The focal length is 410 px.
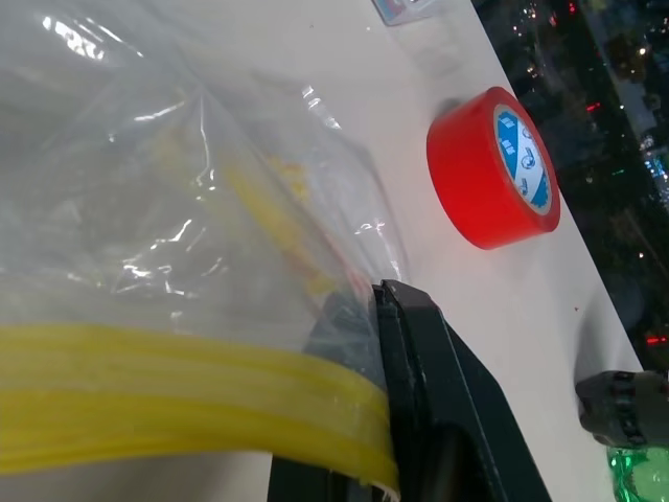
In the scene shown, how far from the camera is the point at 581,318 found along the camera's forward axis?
0.376 meters

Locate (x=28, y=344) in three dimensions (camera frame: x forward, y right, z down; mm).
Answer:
(71, -53, 16)

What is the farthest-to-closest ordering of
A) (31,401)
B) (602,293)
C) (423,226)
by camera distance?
(602,293)
(423,226)
(31,401)

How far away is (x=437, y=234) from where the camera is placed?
25.7 cm

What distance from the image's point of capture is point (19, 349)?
0.070m

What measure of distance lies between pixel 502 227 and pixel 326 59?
6.04 inches

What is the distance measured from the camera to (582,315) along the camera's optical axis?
0.381 metres

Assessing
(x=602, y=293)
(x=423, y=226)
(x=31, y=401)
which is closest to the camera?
(x=31, y=401)

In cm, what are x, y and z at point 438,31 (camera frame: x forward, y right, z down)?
(34.6, 9.2, -18.8)

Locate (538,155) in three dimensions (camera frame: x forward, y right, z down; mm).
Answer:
(303, 155, -73)

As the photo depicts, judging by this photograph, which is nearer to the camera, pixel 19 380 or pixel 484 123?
pixel 19 380

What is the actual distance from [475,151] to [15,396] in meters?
0.257

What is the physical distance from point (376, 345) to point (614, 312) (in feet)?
1.608

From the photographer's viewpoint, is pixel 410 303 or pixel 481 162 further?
pixel 481 162

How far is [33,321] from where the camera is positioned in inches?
3.61

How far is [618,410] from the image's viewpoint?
0.298 meters

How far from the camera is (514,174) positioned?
27.6 centimetres

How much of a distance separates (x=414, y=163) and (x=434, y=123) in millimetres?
48

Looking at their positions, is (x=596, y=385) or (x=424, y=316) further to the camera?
(x=596, y=385)

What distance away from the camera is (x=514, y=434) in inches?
2.36

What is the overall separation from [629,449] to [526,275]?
0.492 ft

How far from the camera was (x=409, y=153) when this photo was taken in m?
0.264

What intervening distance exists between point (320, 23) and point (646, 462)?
1.278 ft
